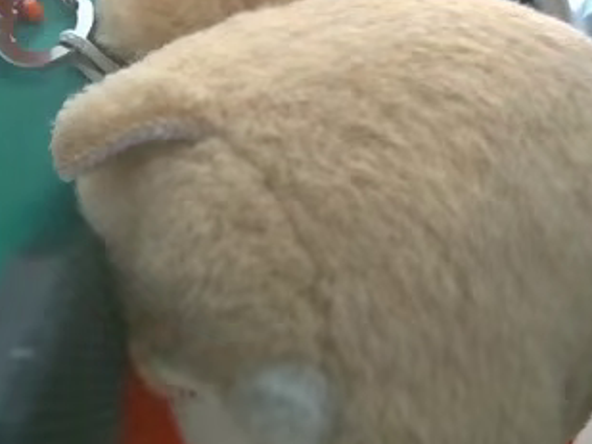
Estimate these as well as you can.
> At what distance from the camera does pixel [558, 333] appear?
79 mm.
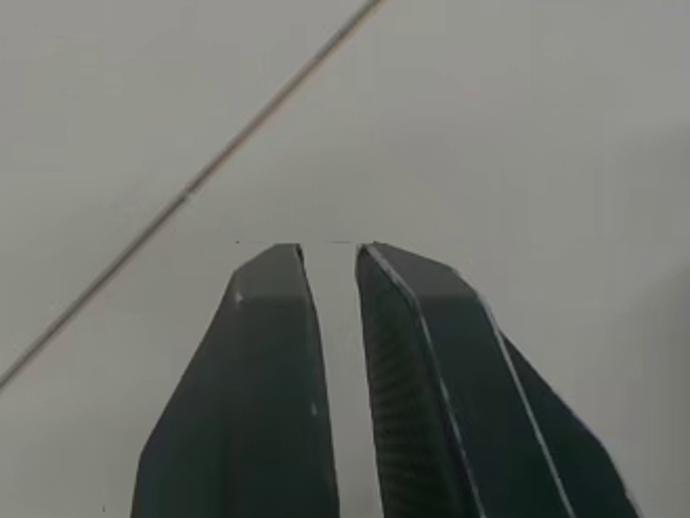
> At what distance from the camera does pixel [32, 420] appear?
148 mm.
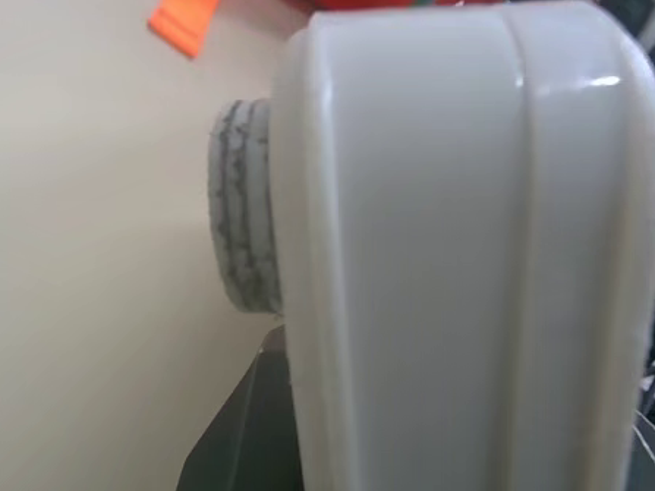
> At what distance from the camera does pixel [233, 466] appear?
62 mm.
